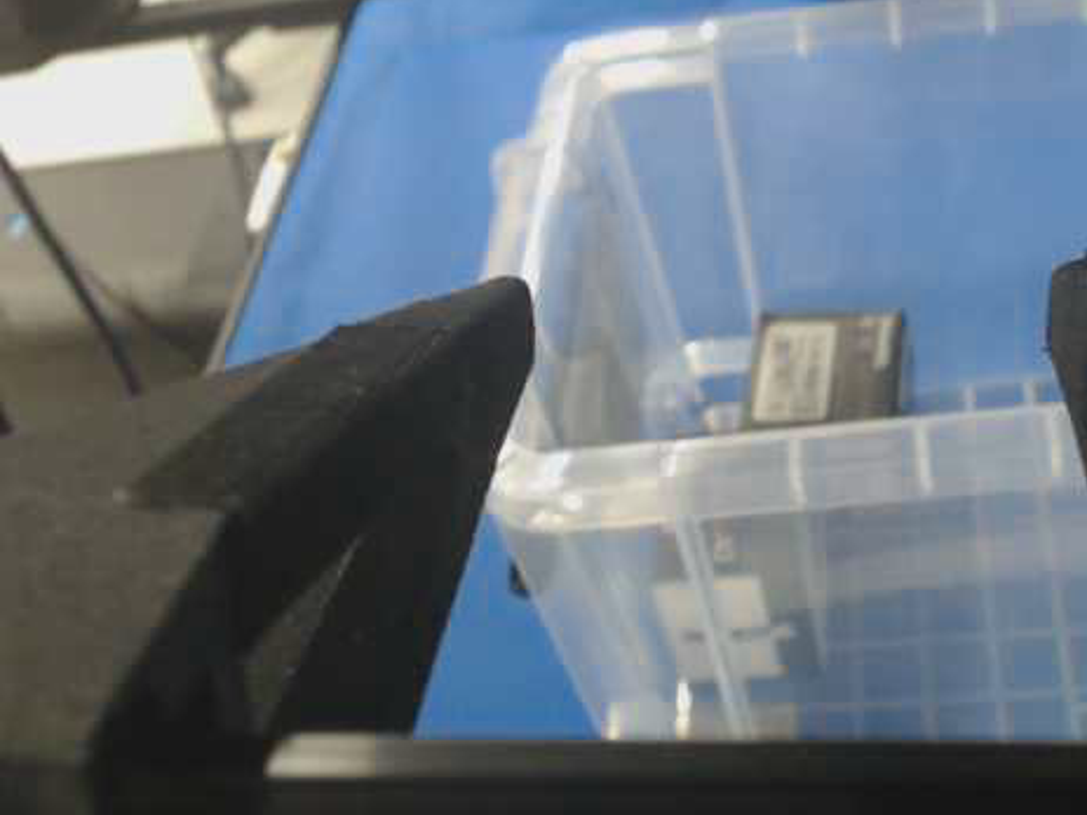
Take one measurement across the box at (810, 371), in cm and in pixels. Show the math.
Physical size: about 5.2 cm
Edges: (752, 371), (902, 371)
Size in the image = 902 - 752 = 150 px
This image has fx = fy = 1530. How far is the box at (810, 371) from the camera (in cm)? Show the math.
Distance from the camera = focal length * physical size / size in the image = 1530 * 5.2 / 150 = 53.0 cm
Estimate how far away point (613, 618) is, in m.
0.391
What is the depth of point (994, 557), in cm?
37.6
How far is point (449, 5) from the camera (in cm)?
80.3
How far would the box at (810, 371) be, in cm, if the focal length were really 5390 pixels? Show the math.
Distance from the camera = focal length * physical size / size in the image = 5390 * 5.2 / 150 = 186.9 cm
